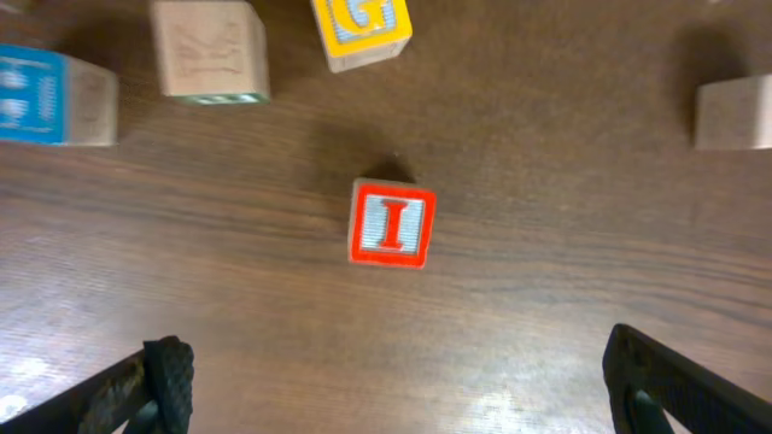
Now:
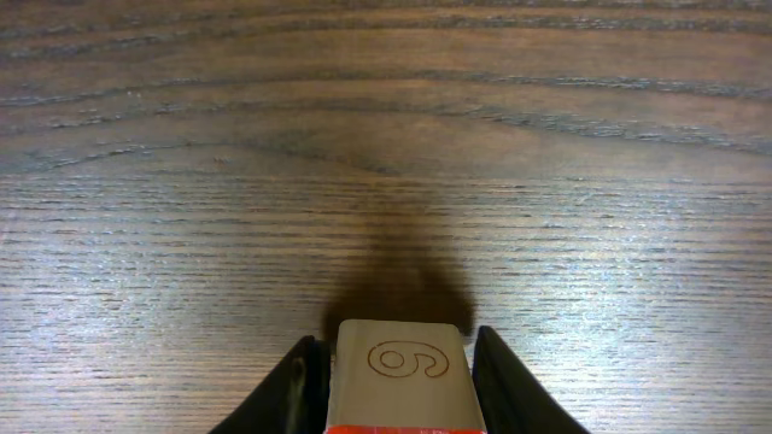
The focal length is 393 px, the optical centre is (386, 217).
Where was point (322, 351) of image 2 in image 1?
on the gripper
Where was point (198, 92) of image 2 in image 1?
[617, 281]
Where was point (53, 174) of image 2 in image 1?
[550, 302]
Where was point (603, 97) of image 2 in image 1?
[744, 304]
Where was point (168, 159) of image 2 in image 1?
[595, 303]
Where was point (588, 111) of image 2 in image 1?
[739, 308]
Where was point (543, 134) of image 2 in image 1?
[723, 314]
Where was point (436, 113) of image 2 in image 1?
[690, 301]
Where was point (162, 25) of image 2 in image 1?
[616, 258]
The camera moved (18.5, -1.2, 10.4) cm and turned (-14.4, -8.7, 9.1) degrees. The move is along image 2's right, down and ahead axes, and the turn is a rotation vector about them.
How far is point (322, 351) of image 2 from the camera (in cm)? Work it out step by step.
In image 1: it moves with the camera, so can't triangulate
Depth ≈ 8.6 cm
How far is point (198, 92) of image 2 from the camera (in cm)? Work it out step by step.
In image 1: (617, 281)
Lens distortion: small
With the camera's turn undone = (617, 281) rotated by (14.4, 8.7, -9.1) degrees = (707, 137)
Parallax in x = 707 - 198 = 509 px
Pixels from centre = 707 - 386 = 321 px
Depth = (focal length * move right - pixels from centre * move ahead) / parallax = (393 * 18.5 - 321 * 10.4) / 509 = (7270.5 - 3338.4) / 509 = 3932.1 / 509 = 7.7 cm
